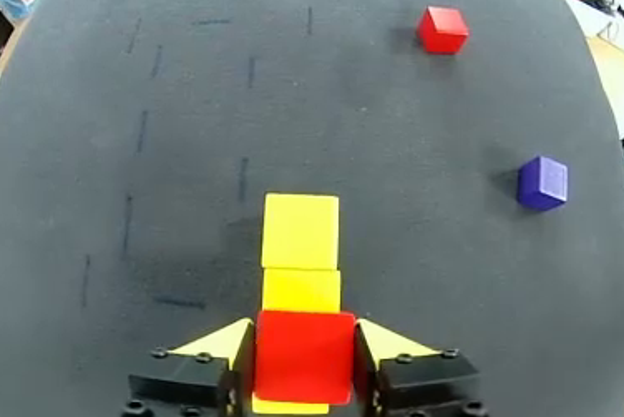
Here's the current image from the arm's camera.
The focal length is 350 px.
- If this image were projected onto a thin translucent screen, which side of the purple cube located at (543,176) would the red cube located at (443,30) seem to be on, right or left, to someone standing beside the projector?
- Left
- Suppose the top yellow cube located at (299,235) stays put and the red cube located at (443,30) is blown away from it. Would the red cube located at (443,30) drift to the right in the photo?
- Yes
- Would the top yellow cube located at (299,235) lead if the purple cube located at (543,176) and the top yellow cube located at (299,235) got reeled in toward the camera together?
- Yes
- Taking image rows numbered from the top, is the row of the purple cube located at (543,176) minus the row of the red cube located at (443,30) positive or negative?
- Positive
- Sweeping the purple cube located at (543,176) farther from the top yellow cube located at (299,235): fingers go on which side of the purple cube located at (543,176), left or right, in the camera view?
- Left
